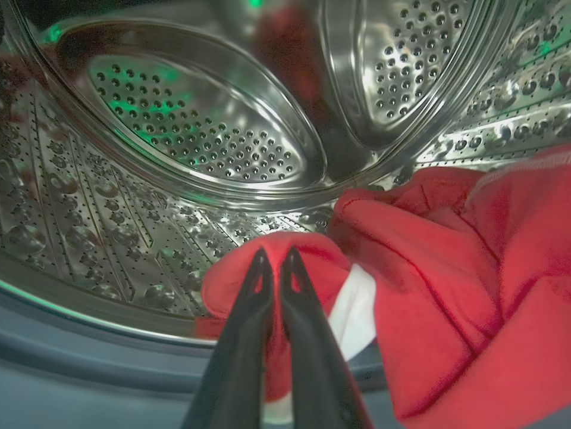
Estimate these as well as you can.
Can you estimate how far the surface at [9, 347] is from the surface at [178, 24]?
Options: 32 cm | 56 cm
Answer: 32 cm
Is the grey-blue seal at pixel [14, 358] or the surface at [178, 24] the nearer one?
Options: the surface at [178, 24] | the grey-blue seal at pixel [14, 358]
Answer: the grey-blue seal at pixel [14, 358]
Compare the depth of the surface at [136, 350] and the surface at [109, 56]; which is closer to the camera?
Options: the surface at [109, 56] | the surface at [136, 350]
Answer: the surface at [136, 350]
